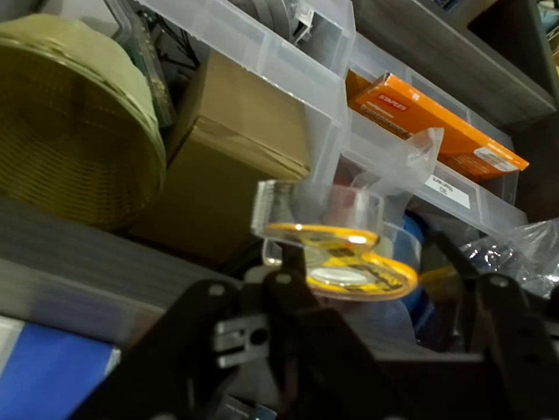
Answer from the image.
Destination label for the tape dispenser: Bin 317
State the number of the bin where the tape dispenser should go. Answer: The tape dispenser should go in bin 317.
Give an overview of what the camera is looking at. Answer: The view is of tilted shelves holding a woven basket, a brown box, translucent plastic bins and an orange package. A dark gripper is in the foreground, with a clear and yellow tape dispenser in front of it.
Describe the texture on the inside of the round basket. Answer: It has a woven wicker-like texture.
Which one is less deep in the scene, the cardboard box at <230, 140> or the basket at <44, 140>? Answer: cardboard box
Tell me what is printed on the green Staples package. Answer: The Staples package is orange, not green.
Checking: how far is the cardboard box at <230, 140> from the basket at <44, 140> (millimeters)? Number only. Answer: 198
